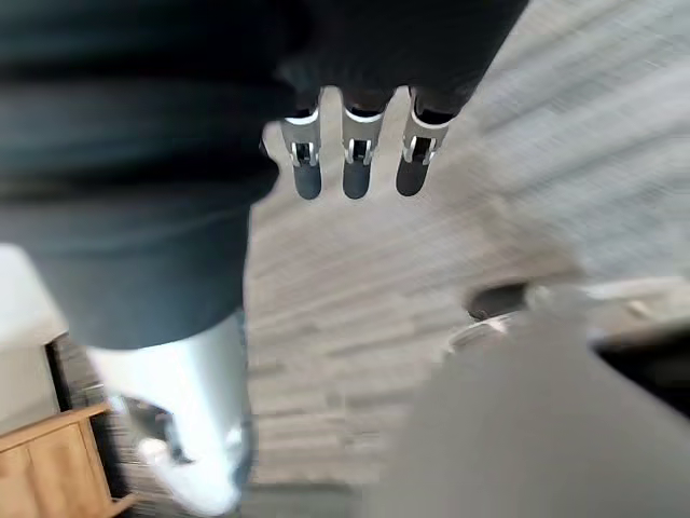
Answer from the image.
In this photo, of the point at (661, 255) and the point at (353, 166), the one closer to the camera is the point at (353, 166).
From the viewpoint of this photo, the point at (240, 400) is 82mm away.
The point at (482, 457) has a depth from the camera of 166mm.
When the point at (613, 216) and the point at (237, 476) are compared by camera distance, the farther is the point at (613, 216).
